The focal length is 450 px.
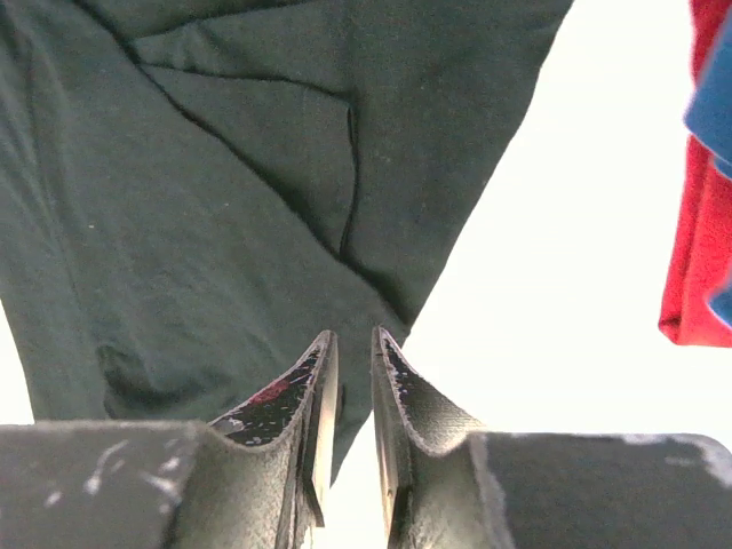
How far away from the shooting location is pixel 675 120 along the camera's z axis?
145 mm

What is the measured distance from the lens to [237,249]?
224mm

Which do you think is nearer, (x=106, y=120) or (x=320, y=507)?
(x=320, y=507)

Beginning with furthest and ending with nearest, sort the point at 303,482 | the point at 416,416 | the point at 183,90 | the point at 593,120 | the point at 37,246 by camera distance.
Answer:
1. the point at 37,246
2. the point at 183,90
3. the point at 593,120
4. the point at 416,416
5. the point at 303,482

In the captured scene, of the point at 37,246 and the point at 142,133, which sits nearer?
the point at 142,133

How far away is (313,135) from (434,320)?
0.321 feet

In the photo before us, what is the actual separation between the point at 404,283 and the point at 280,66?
4.08 inches

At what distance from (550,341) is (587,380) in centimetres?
2.6

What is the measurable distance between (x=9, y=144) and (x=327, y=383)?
24.3cm

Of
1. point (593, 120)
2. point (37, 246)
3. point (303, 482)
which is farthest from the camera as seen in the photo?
point (37, 246)

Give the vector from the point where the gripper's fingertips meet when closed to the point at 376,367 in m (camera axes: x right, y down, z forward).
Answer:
(0.006, 0.002, -0.039)

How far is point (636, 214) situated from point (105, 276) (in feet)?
0.890

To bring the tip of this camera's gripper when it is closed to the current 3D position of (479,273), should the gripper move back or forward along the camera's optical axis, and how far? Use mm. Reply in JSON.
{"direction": "forward", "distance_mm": 42}

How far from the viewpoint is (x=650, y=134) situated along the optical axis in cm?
14.9

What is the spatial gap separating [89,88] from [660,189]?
0.244 meters

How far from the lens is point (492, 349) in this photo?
0.206 metres

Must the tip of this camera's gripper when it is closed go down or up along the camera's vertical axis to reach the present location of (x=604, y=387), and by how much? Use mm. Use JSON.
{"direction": "down", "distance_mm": 28}

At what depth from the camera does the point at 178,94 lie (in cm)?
19.4

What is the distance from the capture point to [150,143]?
210 mm

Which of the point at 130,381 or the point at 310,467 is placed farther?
the point at 130,381

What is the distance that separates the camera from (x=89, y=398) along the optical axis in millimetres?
325

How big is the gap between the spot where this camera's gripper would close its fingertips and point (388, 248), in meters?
0.061

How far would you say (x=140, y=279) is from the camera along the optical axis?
25.3 cm

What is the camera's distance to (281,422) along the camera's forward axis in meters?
0.076

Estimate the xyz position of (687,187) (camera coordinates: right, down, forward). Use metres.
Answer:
(0.109, -0.031, 0.150)

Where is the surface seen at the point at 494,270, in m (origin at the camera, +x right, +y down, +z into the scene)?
(0.054, -0.003, 0.189)

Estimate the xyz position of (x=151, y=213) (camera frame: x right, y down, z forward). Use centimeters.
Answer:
(-11.0, -3.3, 22.9)
